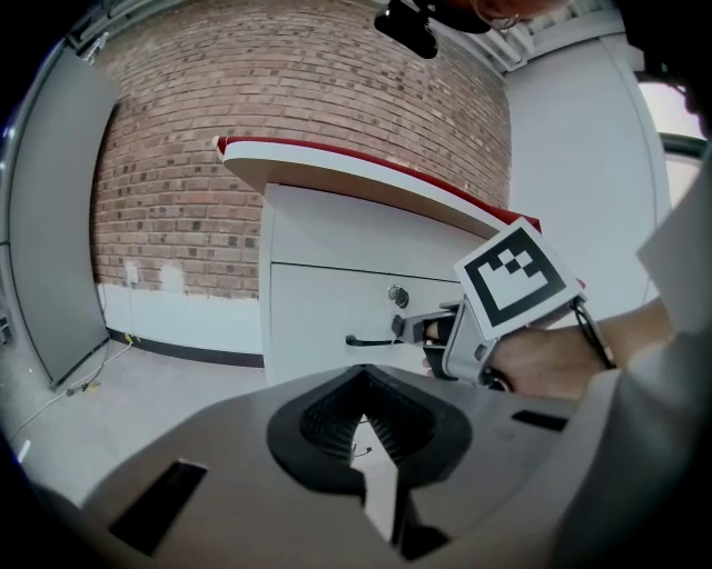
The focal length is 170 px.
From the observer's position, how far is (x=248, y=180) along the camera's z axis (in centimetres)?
12.9

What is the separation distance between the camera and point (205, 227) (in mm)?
546

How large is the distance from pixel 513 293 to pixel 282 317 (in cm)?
20.9

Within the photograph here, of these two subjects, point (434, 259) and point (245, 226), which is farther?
point (245, 226)

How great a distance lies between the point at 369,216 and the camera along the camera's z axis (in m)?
0.173

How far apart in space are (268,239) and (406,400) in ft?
0.558

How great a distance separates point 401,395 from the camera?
68mm

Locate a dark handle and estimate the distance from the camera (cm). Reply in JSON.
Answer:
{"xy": [373, 341], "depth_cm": 21.5}

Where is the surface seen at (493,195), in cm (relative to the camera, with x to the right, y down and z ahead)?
(93.7, -61.2, 90.0)

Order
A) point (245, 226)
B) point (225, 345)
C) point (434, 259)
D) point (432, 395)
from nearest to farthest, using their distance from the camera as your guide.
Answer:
point (432, 395), point (434, 259), point (245, 226), point (225, 345)

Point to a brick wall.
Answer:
[190, 168]

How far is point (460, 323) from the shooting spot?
0.115 metres

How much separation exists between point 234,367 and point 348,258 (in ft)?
2.978

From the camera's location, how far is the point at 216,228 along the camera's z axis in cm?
56.3

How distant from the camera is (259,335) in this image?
71.4cm

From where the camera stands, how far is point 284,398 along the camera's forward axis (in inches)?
2.41

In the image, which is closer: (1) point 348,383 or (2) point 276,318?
(1) point 348,383

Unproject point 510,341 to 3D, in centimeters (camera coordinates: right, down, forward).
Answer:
(10.7, 4.1, 9.1)

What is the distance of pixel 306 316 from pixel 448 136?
1.164m
